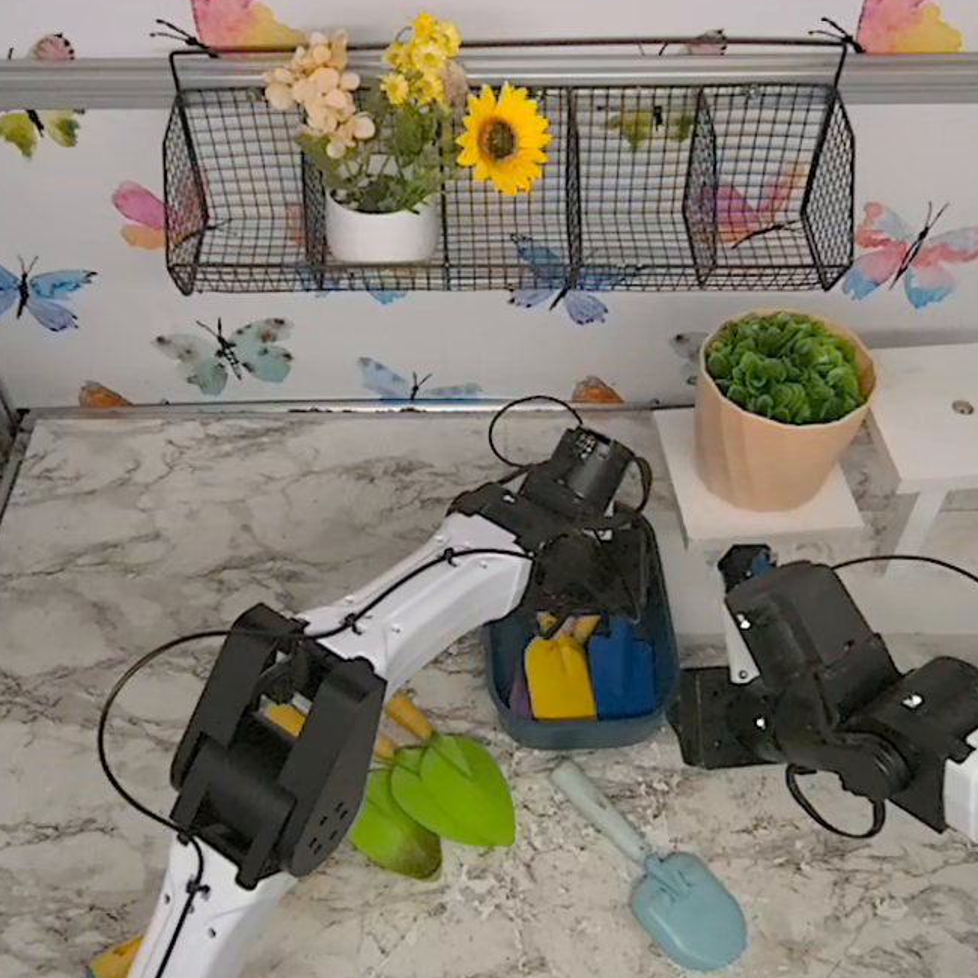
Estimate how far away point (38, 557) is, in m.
1.118
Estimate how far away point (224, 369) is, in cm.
124.2
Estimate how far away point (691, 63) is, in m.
0.966
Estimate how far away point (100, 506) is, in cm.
116.1
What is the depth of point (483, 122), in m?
0.816
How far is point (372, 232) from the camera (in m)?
0.942
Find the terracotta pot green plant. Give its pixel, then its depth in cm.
(784, 394), 85.2 cm
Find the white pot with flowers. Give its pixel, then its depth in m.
(400, 121), 0.873 m
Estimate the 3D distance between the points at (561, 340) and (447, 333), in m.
0.121
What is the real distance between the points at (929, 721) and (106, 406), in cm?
97.0
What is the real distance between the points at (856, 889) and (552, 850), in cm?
24.3
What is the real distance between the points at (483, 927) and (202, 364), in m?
0.671
